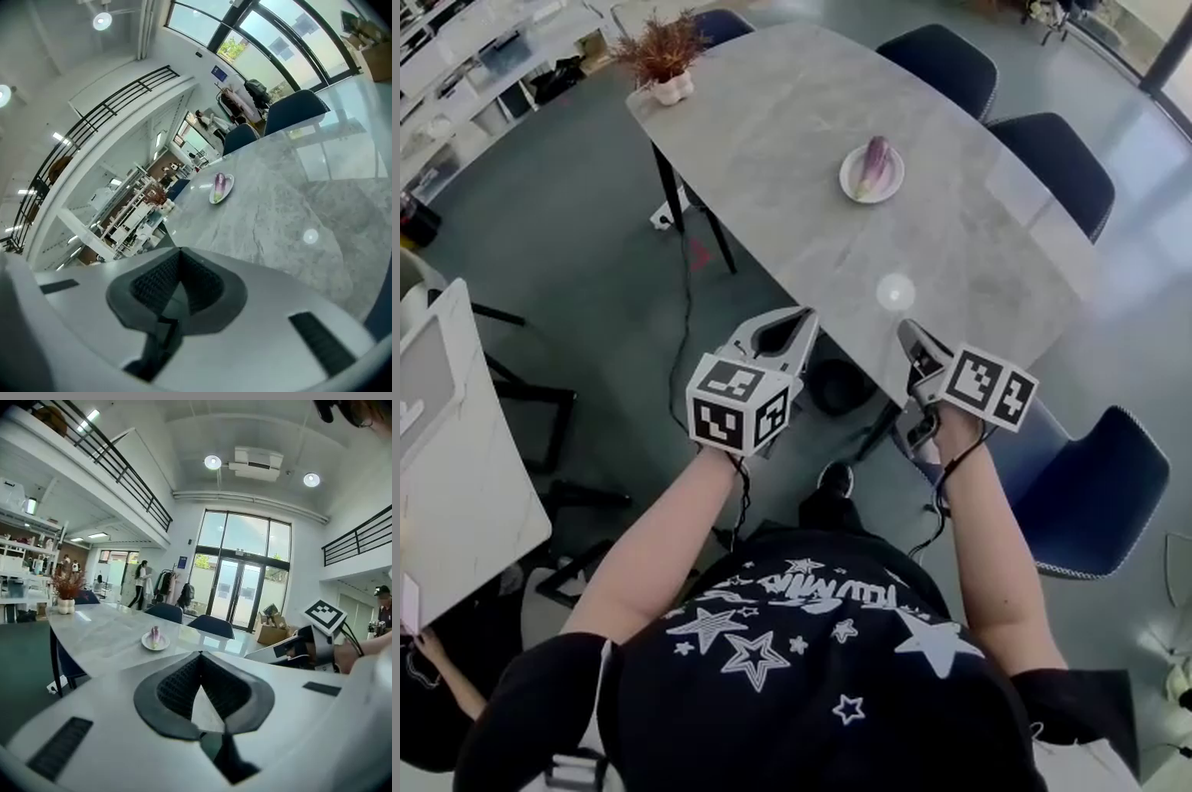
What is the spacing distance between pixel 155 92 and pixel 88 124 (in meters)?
1.873

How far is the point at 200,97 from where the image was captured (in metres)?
3.158

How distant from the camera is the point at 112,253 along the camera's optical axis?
1971 millimetres

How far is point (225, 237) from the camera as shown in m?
0.289

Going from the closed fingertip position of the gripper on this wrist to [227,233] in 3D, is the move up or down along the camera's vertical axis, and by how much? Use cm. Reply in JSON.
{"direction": "down", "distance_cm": 4.9}

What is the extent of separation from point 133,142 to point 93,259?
4631 millimetres

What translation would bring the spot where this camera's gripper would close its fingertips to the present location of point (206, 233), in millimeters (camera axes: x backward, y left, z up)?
(-258, -53, -69)

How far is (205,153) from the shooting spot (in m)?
4.949

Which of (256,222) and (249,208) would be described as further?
(249,208)

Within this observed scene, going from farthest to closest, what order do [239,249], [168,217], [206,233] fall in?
[168,217]
[206,233]
[239,249]

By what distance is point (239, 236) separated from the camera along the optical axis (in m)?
0.259

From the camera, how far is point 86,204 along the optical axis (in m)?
3.089

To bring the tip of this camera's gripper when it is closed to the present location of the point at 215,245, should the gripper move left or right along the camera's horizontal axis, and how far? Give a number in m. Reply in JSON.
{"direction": "right", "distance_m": 0.072}

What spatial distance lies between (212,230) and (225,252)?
0.102 meters

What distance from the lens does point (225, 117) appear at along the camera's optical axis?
10.896ft

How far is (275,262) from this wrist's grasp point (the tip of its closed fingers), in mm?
171

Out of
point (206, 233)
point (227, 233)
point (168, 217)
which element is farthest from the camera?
point (168, 217)

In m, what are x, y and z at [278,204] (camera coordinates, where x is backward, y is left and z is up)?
(-0.235, -0.185, -0.019)

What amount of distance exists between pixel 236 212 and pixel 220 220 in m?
0.056

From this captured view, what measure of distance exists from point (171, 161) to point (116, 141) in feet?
9.555

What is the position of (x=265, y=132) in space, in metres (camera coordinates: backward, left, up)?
(-0.598, -0.424, 0.373)

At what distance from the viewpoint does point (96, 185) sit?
3.034m

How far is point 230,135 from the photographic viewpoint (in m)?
0.829

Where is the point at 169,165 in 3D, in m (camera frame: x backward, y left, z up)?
(-4.816, 1.134, 1.317)

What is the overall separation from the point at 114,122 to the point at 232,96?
285.3cm

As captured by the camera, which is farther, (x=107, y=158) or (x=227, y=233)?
(x=107, y=158)

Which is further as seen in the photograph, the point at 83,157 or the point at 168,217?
the point at 83,157
